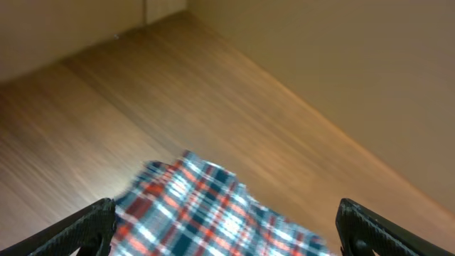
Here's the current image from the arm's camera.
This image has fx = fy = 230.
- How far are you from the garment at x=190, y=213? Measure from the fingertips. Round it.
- 7in
